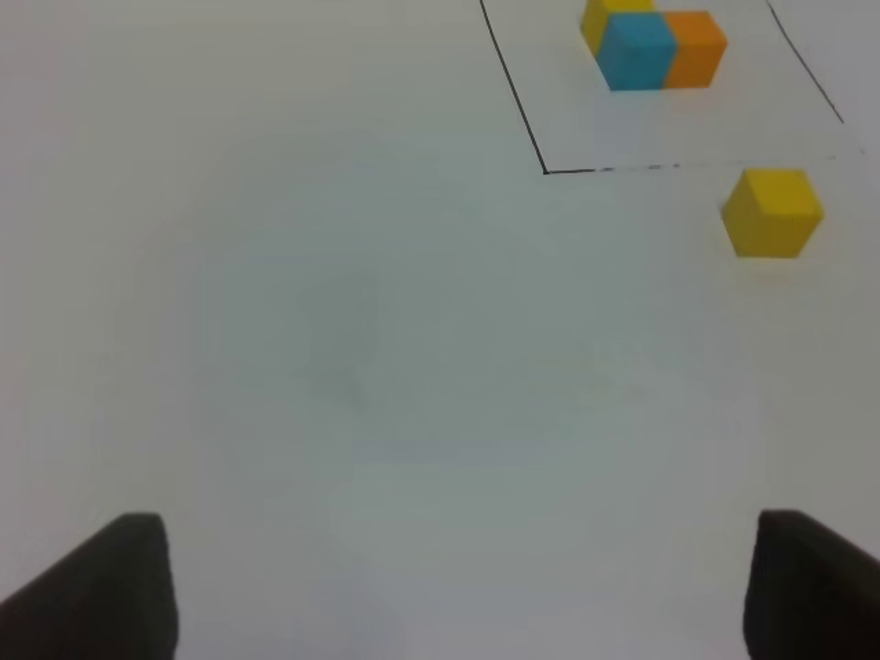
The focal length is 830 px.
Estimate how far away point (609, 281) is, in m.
0.496
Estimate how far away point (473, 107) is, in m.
0.581
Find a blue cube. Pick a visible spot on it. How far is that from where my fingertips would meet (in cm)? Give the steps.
Where the fingertips would meet: pixel (470, 538), depth: about 12.4 cm
Blue cube: pixel (637, 54), depth: about 59.5 cm
Forward = object depth - fingertip depth = 59.5 - 12.4 = 47.1 cm
Right of the fingertips: about 13.1 cm
Down from the fingertips: about -22.9 cm
Distance = sqrt(forward^2 + right^2 + down^2) = sqrt(47.1^2 + 13.1^2 + (-22.9)^2) = 54.0 cm
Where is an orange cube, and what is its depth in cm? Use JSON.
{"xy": [701, 40], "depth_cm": 59.8}
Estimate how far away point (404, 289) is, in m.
0.471
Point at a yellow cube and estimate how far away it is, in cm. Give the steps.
Location: (772, 212)
Edge pixels: (722, 213), (822, 213)
Span in pixels = 822 - 722 = 100 px
True span: about 5.9 cm
Distance from the camera = focal length * true span / span in pixels = 830 * 5.9 / 100 = 49.0 cm
